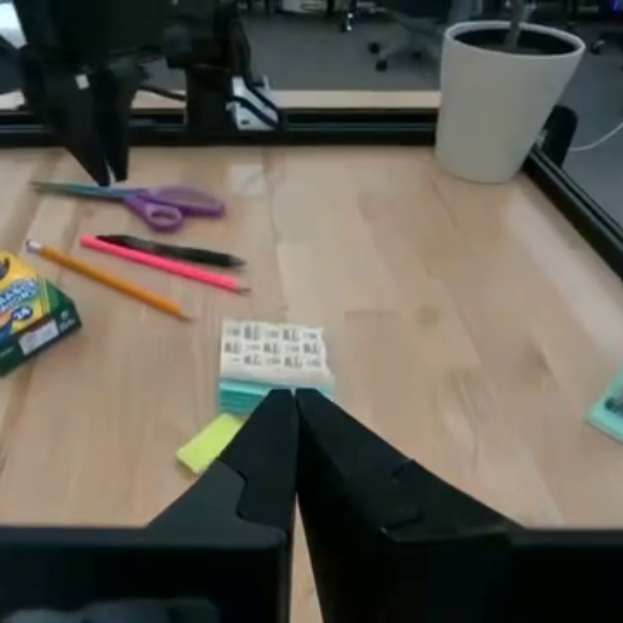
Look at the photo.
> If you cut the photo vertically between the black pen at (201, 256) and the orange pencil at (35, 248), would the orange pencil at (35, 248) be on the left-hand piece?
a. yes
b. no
a. yes
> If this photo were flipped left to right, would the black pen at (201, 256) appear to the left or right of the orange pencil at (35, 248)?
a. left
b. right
a. left
